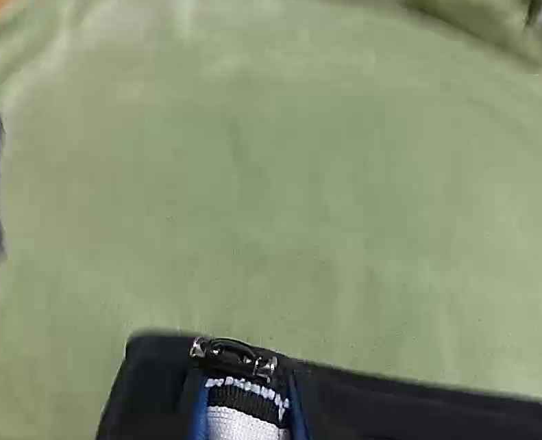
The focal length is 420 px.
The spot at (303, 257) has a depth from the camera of 18cm.
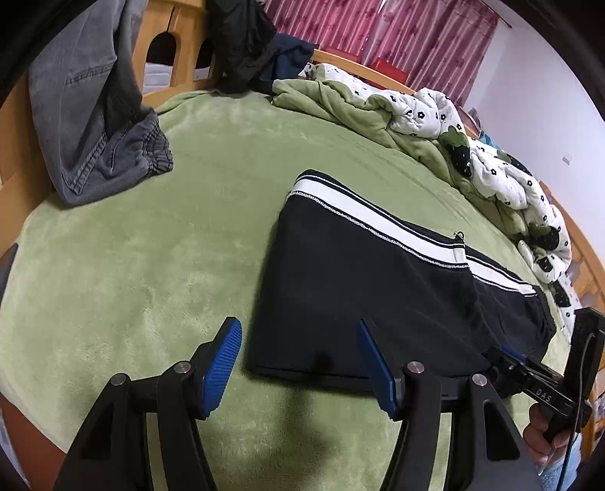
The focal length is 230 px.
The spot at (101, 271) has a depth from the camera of 15cm.
